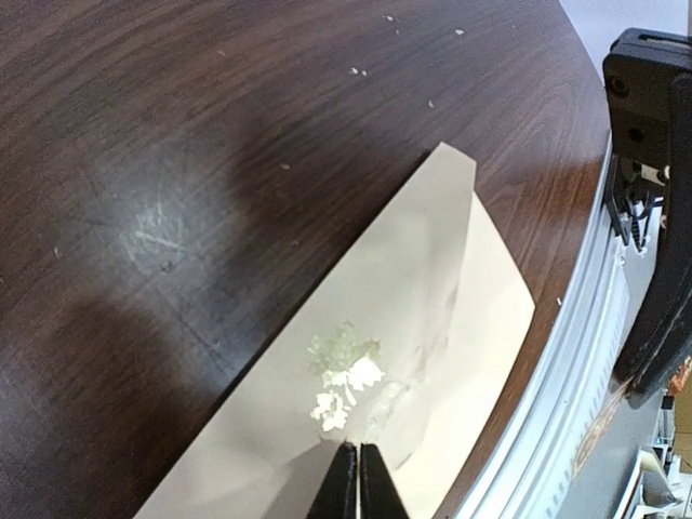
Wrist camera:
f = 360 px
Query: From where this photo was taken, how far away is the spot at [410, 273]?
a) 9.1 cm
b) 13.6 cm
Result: b
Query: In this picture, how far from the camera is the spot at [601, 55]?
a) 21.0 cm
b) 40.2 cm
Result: b
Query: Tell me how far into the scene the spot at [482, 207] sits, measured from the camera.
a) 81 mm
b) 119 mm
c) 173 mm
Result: c
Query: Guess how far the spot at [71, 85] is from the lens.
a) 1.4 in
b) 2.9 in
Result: b
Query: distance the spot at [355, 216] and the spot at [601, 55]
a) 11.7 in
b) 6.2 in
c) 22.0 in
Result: c
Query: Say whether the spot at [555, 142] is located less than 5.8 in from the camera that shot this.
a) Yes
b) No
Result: b
